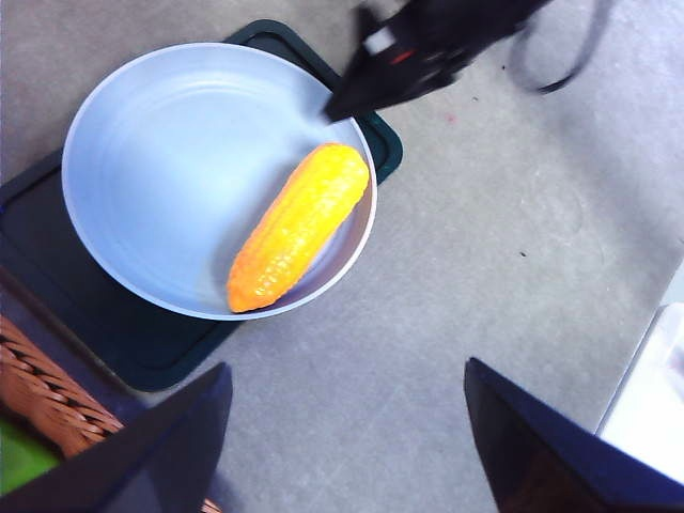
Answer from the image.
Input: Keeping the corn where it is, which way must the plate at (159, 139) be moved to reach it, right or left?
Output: Right.
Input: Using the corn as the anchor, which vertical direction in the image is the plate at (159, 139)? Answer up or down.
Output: Up.
